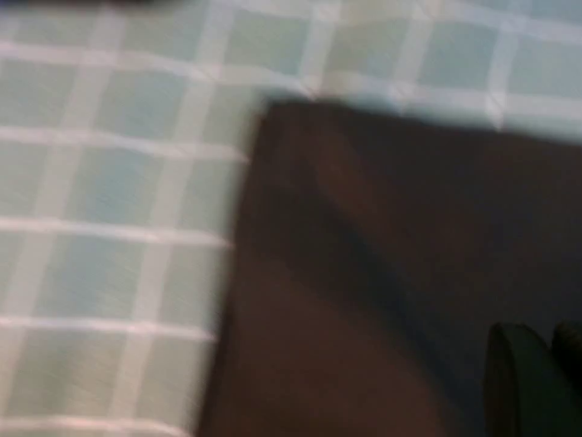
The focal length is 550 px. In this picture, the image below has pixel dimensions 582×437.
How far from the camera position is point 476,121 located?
236 millimetres

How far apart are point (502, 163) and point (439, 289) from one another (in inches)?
2.45

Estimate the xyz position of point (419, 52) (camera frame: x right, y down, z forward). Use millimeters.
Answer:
(57, -73, 240)

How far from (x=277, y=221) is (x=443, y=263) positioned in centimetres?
7.2

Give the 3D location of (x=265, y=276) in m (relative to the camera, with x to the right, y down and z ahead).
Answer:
(-0.010, 0.023, 0.223)

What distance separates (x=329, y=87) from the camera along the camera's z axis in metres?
0.236

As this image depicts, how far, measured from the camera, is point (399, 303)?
0.222m

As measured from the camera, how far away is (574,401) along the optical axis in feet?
0.285

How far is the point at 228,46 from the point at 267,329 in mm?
121

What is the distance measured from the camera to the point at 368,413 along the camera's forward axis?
0.217 meters

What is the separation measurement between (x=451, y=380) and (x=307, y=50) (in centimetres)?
15.2

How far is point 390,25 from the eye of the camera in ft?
0.792

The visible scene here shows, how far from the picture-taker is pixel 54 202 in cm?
22.5

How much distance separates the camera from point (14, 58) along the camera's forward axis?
0.770 feet

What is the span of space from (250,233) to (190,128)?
0.167 ft

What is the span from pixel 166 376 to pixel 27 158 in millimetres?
103

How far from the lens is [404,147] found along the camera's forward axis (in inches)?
9.17

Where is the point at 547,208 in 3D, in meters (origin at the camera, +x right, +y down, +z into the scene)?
(0.111, -0.004, 0.231)
